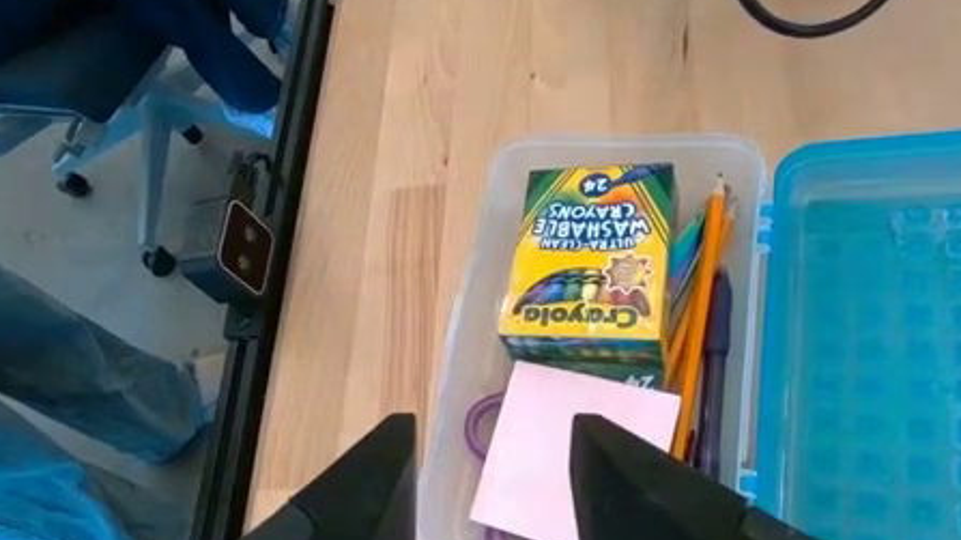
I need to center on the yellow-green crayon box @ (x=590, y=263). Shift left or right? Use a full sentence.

From the hand's current position, the yellow-green crayon box @ (x=590, y=263) is to the right.

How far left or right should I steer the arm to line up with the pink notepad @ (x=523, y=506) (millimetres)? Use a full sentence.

The left/right displacement of the pink notepad @ (x=523, y=506) relative to the tool tip is 33 mm right.

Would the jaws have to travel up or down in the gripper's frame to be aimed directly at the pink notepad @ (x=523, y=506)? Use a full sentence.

For pointing at the pink notepad @ (x=523, y=506), the required vertical shift in the gripper's own frame is down.

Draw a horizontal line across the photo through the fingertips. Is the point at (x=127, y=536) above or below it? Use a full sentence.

In the photo, the point at (x=127, y=536) is below the fingertips.

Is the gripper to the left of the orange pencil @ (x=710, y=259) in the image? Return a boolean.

True

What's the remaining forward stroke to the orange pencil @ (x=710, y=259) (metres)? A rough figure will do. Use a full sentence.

Along the gripper's pointing direction, the orange pencil @ (x=710, y=259) lies ahead of the fingertips by 0.22 m.

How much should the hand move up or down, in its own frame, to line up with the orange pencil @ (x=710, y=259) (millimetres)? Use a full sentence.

The up/down offset of the orange pencil @ (x=710, y=259) from the tool axis, in the gripper's own frame, is 24 mm down.

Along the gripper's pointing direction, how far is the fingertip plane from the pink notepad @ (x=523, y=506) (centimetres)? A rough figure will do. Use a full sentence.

Moving straight along its axis, the tool tip reaches the level of the pink notepad @ (x=523, y=506) after 16 cm.

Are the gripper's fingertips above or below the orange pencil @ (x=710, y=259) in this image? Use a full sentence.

In the image, the gripper's fingertips are below the orange pencil @ (x=710, y=259).

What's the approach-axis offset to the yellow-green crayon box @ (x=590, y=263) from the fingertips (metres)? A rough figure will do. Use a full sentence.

Looking down the gripper's axis, the fingertips are behind the yellow-green crayon box @ (x=590, y=263) by 0.21 m.

